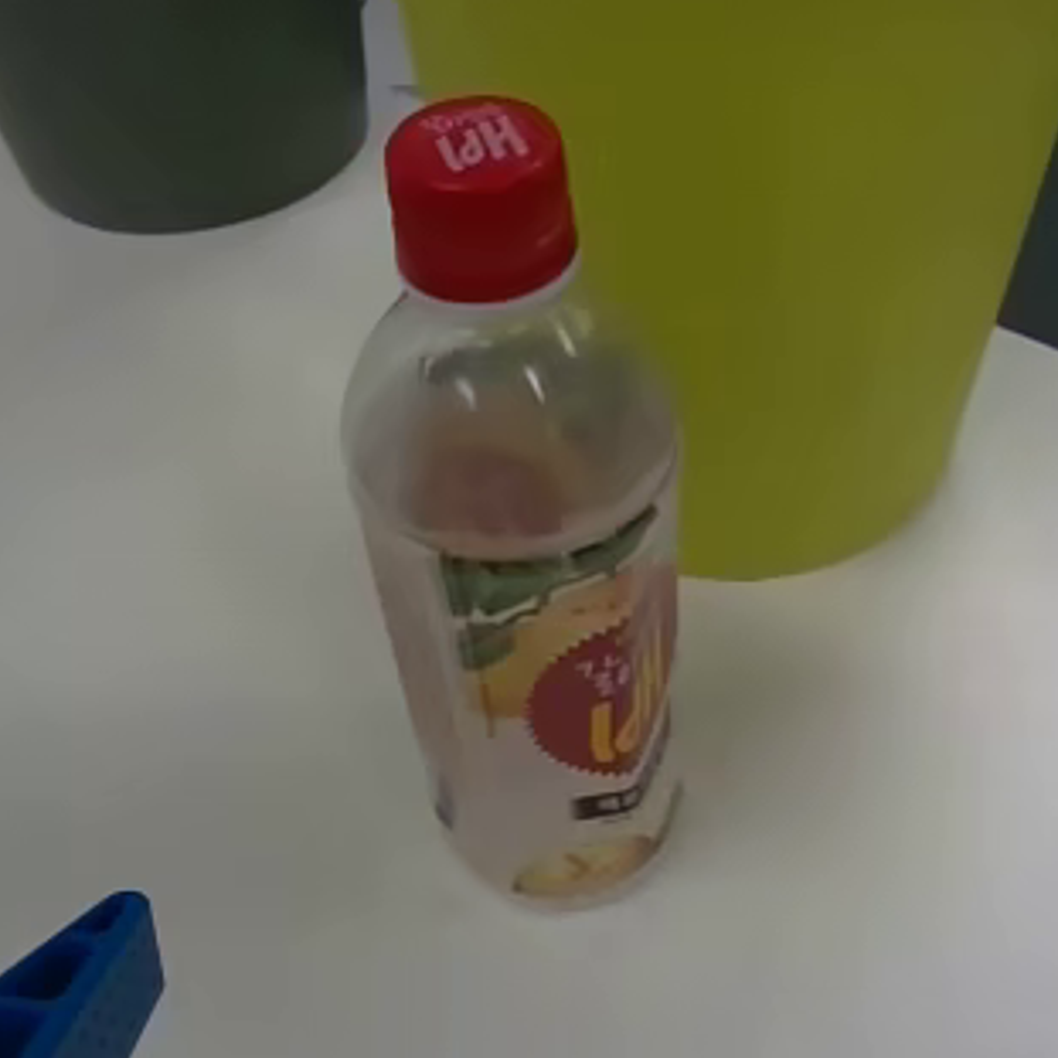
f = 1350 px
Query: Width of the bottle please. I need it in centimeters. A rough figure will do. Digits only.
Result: 6
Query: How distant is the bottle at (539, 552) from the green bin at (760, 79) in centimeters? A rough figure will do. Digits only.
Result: 11
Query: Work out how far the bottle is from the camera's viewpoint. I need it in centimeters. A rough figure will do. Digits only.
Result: 25
